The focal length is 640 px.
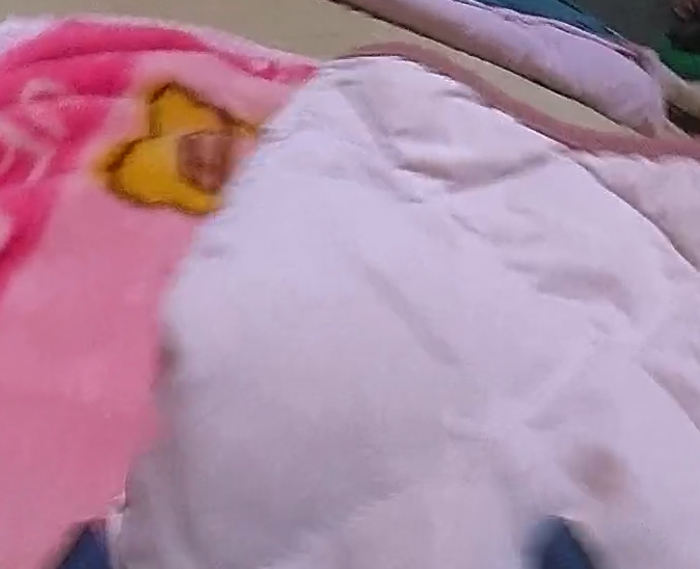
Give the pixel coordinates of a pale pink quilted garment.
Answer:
(531, 331)

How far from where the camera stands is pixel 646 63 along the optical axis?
46.67 inches

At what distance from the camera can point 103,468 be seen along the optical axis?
0.569 feet

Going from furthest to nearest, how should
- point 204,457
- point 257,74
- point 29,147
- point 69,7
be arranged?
point 69,7 > point 257,74 > point 29,147 > point 204,457

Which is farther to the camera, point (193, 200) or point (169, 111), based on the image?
point (169, 111)

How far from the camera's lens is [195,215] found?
0.986 feet

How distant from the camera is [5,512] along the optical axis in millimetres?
147

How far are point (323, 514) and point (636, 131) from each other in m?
1.223

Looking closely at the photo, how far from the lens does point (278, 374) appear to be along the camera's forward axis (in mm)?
111

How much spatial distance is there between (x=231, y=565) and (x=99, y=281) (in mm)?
168

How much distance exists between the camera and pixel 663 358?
151 millimetres

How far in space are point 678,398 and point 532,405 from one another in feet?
0.150

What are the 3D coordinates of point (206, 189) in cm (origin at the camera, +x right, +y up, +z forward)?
(-7.3, 5.0, 32.1)

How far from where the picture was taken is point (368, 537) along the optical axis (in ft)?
0.331

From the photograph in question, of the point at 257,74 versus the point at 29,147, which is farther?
the point at 257,74

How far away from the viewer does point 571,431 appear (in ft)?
0.412

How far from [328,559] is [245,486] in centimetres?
1.9

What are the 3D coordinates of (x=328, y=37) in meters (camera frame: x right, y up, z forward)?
(-0.024, 0.319, 0.779)
